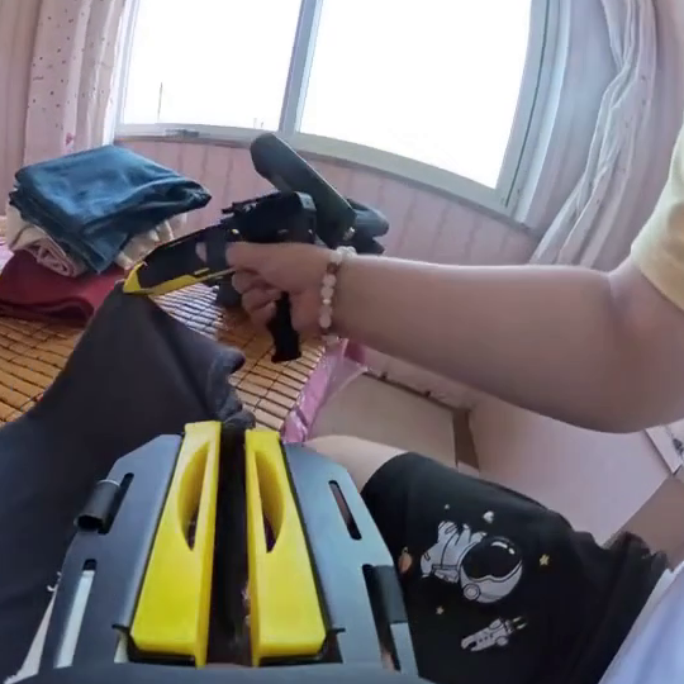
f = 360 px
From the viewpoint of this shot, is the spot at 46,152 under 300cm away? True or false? true
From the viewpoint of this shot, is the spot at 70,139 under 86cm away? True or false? false
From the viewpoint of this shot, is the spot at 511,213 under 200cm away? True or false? true
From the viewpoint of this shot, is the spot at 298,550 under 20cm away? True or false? true
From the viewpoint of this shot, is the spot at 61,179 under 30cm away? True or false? false
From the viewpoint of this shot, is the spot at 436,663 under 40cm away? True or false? true
